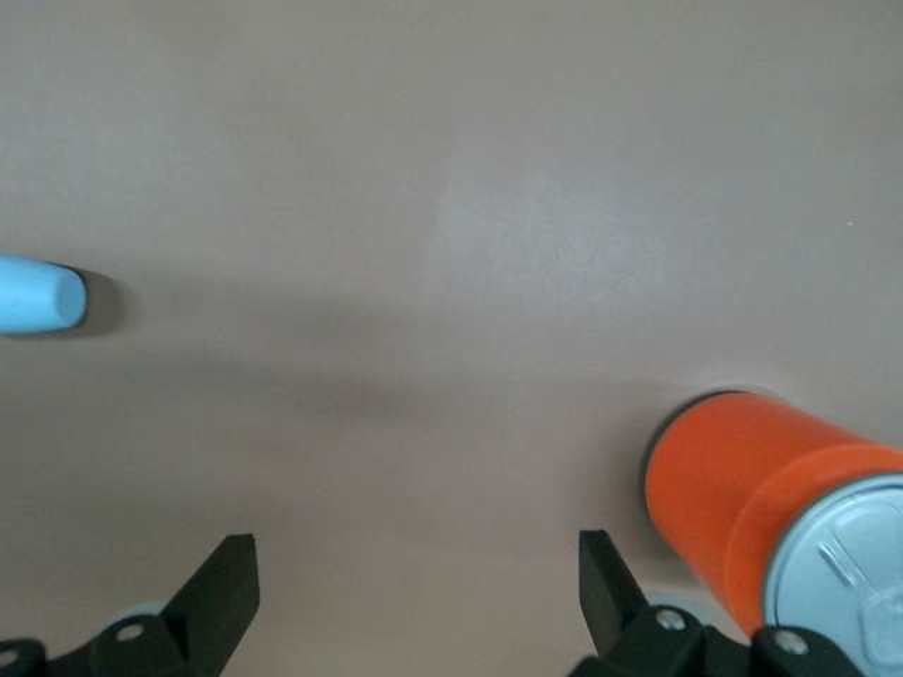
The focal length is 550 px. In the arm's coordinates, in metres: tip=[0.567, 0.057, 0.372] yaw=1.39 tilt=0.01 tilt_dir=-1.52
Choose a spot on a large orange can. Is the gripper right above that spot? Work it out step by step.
Large orange can: pixel (747, 494)
Where the gripper would land: (444, 356)
Error right in the image ≈ 0.220 m
Error up in the image ≈ -0.081 m
Image right, in the arm's axes = (cos(yaw), sin(yaw)) = (cos(1.39), sin(1.39)) = (0.180, 0.984)
Image up, in the arm's axes = (-sin(yaw), cos(yaw)) = (-0.984, 0.180)
Move = error right × image right + error up × image up = 0.220 × (0.180, 0.984) + (-0.081) × (-0.984, 0.180) = (0.119, 0.202) m
Target = tip + move = (0.567, 0.057) + (0.119, 0.202) = (0.686, 0.259) m
Length of the move = √(0.119² + 0.202²) = 0.234 m
Lined up (within 0.02 m)? 0.234 ≥ 0.02, so no
